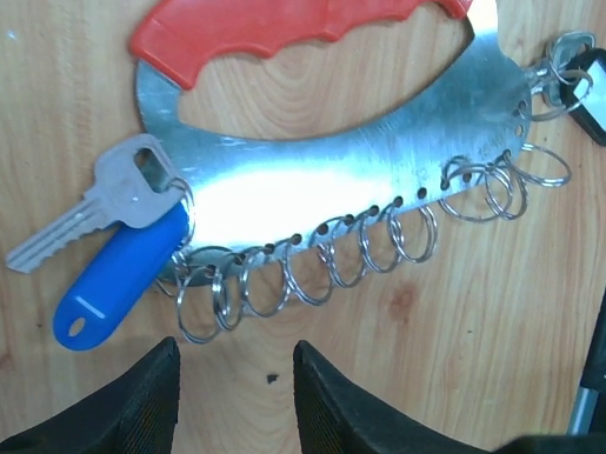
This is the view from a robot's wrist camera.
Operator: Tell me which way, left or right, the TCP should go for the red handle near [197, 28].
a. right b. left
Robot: b.
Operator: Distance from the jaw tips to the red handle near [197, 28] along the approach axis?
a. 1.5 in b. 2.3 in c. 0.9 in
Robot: b.
